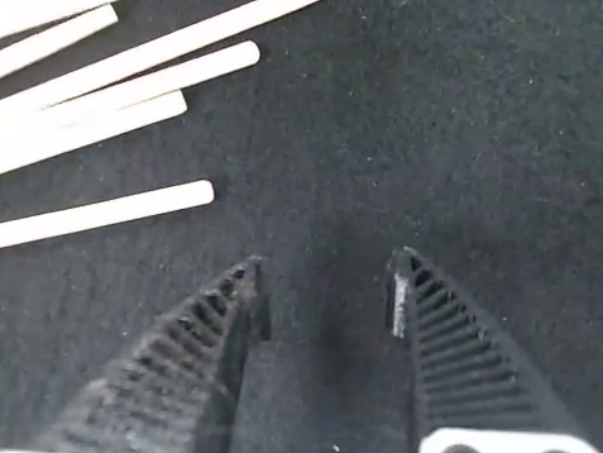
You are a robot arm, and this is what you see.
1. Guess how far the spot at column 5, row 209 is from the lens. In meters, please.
Its depth is about 0.147 m.
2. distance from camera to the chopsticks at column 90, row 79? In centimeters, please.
Close to 14.9 cm.
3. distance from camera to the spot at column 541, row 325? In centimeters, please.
I'd say 14.4 cm.
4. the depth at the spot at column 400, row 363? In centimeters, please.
14.4 cm.
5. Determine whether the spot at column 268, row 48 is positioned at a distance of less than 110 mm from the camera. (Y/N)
N.
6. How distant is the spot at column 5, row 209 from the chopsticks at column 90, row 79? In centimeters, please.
Roughly 3.9 cm in a straight line.
